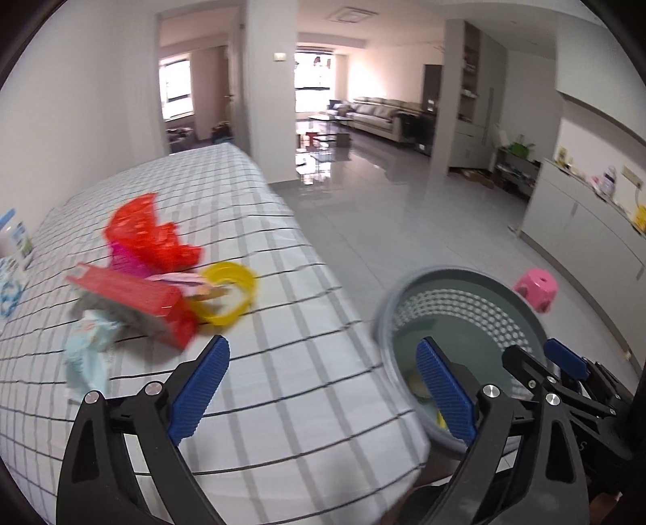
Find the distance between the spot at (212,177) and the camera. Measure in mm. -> 543 millimeters
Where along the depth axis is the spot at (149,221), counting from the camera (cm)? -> 25.7 centimeters
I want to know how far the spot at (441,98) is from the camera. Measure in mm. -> 2475 millimeters
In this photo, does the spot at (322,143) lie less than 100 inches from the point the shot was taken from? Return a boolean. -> false
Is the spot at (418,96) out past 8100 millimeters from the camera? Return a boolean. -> false
